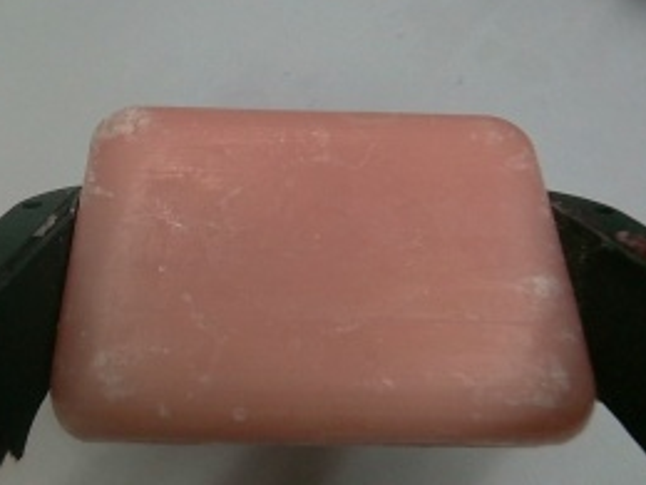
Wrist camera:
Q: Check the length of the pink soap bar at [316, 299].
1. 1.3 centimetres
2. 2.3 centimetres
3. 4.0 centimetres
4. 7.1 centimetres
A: 4.
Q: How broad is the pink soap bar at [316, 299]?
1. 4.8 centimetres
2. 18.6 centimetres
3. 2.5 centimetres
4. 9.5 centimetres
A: 1.
